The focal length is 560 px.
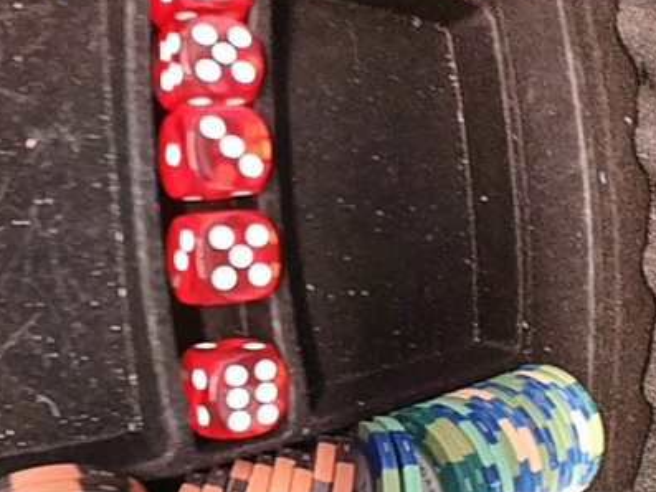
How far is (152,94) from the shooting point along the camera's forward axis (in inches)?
3.86

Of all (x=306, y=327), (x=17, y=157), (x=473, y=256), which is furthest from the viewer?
(x=473, y=256)

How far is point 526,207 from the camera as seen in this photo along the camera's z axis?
0.471 ft

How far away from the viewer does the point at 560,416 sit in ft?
0.400

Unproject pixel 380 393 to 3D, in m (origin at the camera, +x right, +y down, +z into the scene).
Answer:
(0.012, 0.032, 0.121)

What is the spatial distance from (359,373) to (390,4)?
0.092m

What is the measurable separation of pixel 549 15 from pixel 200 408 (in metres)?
0.126

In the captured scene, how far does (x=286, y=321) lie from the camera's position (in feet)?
0.346

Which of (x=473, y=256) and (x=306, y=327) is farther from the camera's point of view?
(x=473, y=256)

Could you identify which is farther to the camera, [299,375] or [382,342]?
[382,342]

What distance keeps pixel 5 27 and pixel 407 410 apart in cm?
11.1

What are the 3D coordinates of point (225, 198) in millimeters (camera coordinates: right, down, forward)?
(-19, -9, 101)

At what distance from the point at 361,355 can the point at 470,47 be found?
0.089m

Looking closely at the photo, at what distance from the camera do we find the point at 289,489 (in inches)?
3.50

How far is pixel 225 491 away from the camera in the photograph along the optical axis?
0.286 ft

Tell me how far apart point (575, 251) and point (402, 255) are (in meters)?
0.045

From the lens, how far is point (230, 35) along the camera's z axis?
3.75 inches

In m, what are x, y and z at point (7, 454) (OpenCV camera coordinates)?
(-0.056, 0.037, 0.083)

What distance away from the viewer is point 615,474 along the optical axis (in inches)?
5.56

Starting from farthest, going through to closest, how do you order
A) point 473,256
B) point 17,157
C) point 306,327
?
point 473,256
point 306,327
point 17,157

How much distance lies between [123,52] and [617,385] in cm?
14.4

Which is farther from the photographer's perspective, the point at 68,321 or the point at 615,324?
the point at 615,324

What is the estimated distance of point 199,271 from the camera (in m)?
0.093
